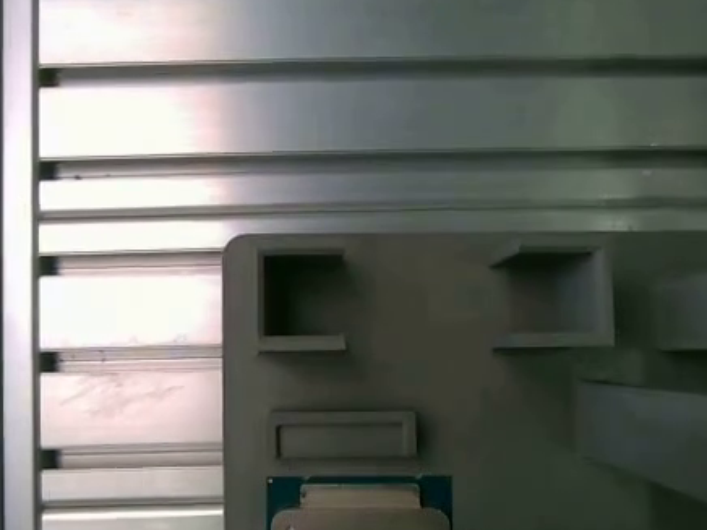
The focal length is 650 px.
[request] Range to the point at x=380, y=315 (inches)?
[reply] Close to 10.3 inches.
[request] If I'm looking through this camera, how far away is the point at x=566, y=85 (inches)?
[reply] 11.2 inches or so.
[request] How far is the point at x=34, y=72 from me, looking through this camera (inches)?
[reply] 10.7 inches from the camera.
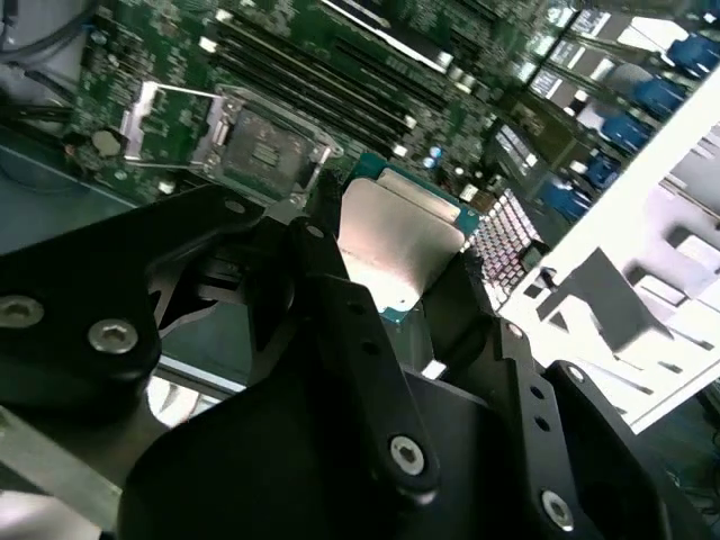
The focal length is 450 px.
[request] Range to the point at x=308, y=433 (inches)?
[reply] Close to 2.7 inches.
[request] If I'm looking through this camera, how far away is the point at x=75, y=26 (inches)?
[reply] 10.8 inches or so.
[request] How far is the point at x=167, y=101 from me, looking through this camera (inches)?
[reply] 12.9 inches from the camera.
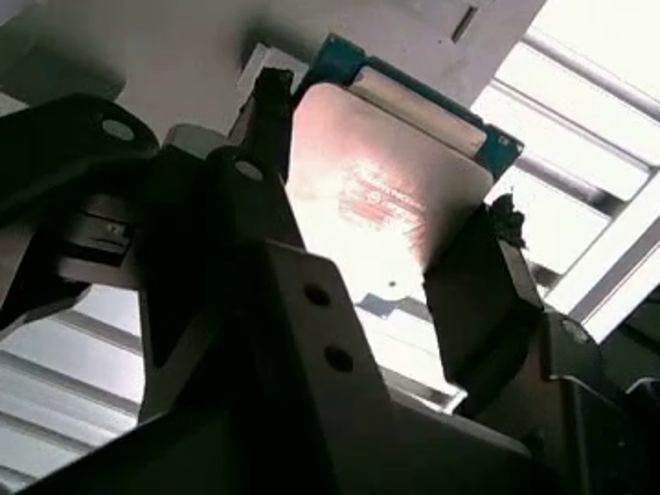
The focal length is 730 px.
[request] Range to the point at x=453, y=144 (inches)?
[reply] Close to 5.6 inches.
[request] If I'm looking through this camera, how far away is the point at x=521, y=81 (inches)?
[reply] 10.0 inches or so.
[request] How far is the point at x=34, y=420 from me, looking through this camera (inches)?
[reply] 14.2 inches from the camera.
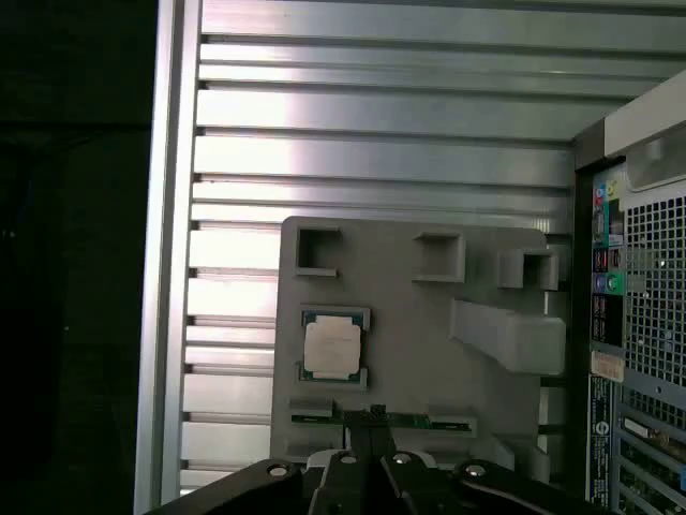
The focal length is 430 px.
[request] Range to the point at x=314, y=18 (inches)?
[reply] Close to 14.2 inches.
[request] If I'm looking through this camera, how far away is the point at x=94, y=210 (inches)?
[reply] 47.0 inches or so.
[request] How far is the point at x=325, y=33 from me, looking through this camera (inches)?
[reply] 14.2 inches from the camera.
